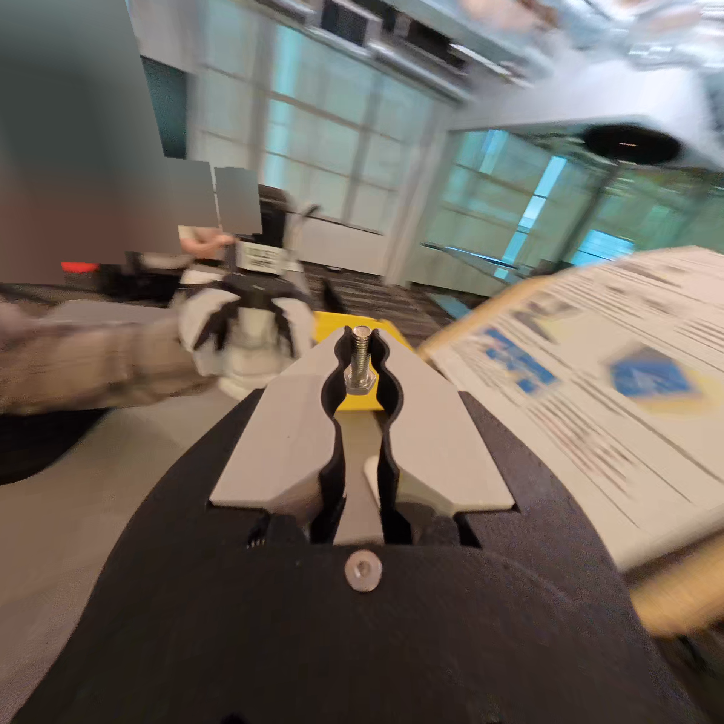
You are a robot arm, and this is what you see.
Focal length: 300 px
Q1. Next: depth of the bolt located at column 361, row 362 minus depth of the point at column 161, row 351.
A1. Something like -0.194 m.

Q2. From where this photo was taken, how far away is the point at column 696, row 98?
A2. About 2.161 m.

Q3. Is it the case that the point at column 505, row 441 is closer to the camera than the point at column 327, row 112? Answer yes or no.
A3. yes

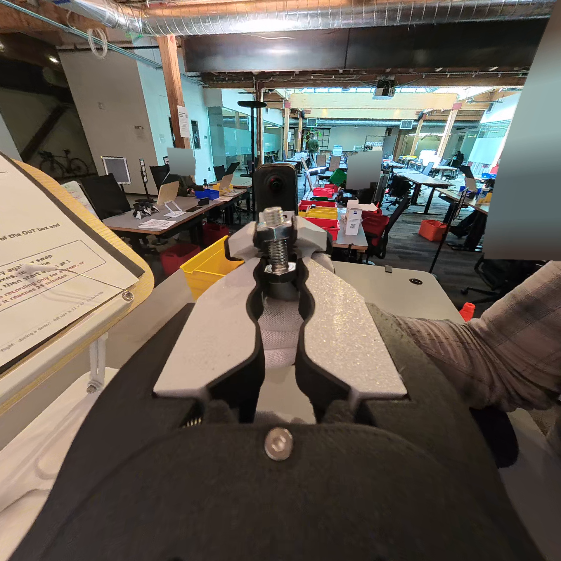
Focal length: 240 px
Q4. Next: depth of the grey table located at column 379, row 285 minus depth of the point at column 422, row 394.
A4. Something like 0.594 m.

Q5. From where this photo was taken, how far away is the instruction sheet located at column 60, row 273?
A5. About 0.258 m.

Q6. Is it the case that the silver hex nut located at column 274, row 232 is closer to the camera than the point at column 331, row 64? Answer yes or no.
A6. yes

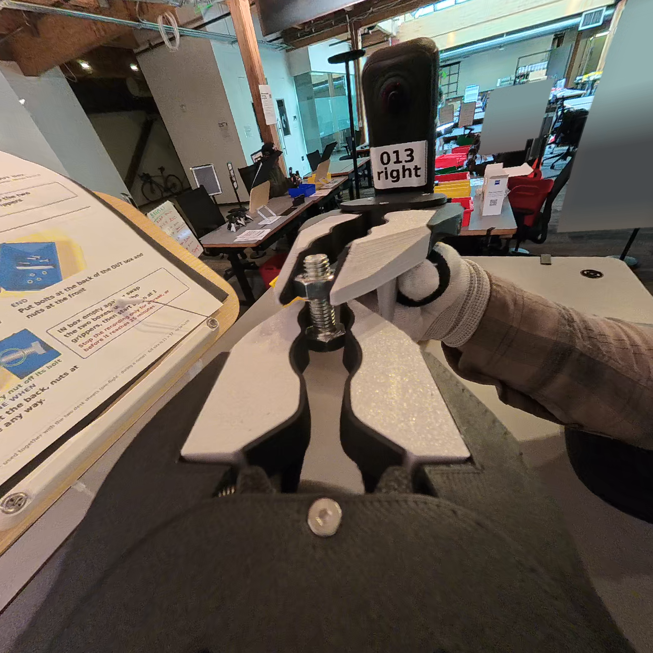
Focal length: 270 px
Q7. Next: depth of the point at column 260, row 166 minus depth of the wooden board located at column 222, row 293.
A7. Something like 1.959 m.

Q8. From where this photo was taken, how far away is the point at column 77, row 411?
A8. About 0.224 m.

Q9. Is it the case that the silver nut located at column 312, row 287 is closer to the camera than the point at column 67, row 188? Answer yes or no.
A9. yes

